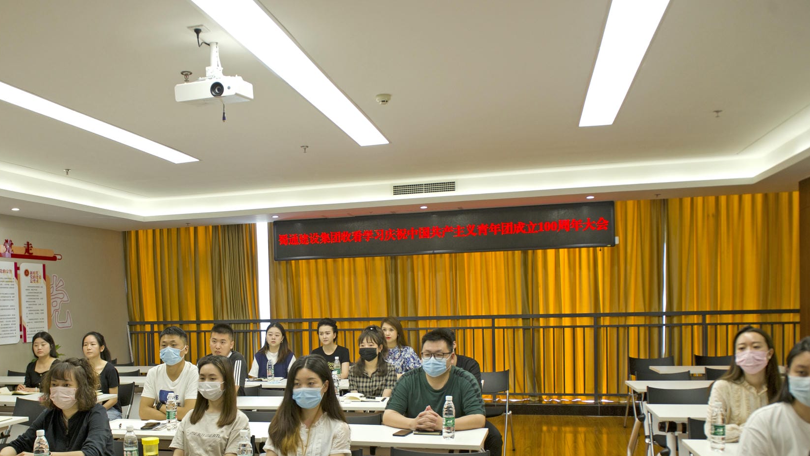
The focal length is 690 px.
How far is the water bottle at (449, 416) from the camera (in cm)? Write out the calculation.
Endpoints: (448, 394), (448, 439)
True size ≈ 24.4 cm
Size in pixels = 439 - 394 = 45 px
Distance = focal length * true size / size in pixels = 690 * 24.4 / 45 = 374.1 cm
